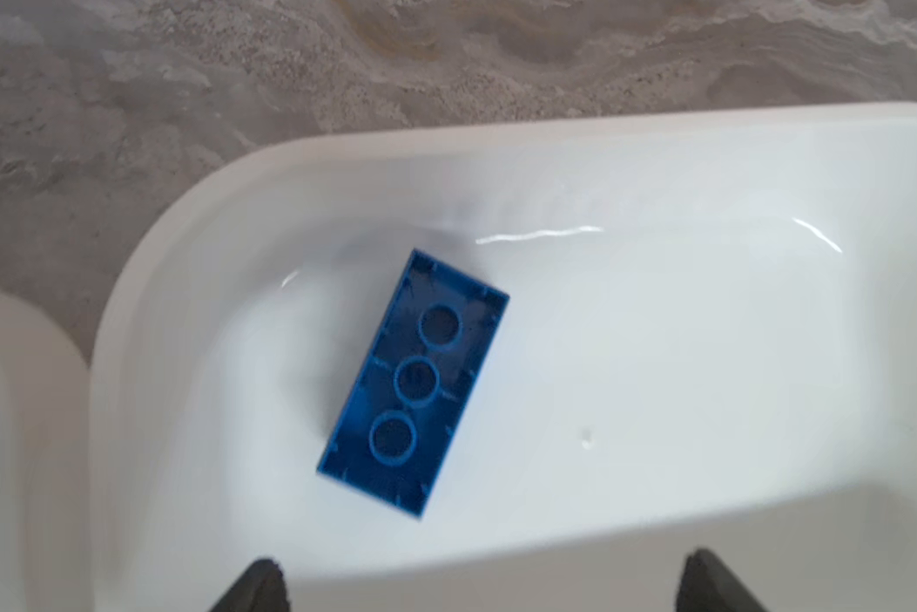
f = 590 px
left or right of the jaws: the small blue studded plastic brick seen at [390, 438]
Left
Camera-to-small blue studded plastic brick range?
Around 164mm
